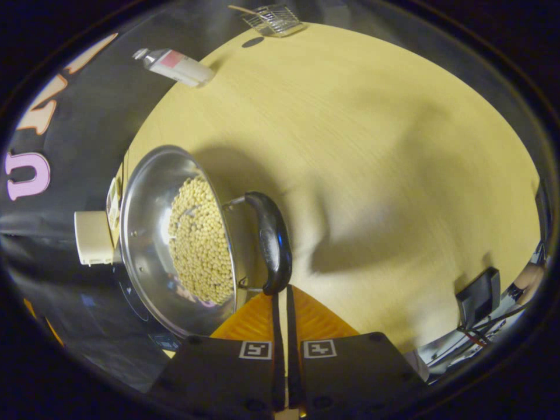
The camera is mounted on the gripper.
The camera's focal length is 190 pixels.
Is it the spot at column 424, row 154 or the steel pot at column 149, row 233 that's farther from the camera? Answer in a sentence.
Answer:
Given the spot at column 424, row 154 and the steel pot at column 149, row 233, the farther one from the lens is the steel pot at column 149, row 233.
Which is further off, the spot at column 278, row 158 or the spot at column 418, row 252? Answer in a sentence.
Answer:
Comparing how far the spot at column 278, row 158 and the spot at column 418, row 252 are from the camera, the farther is the spot at column 278, row 158.
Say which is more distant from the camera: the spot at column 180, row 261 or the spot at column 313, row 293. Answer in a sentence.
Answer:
Depth comparison of the spot at column 180, row 261 and the spot at column 313, row 293: the farther is the spot at column 180, row 261.
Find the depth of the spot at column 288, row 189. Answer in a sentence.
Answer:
The camera depth at the spot at column 288, row 189 is 7.7 inches.
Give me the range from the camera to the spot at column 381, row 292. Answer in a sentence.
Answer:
Looking through the camera, the spot at column 381, row 292 is about 5.8 inches away.
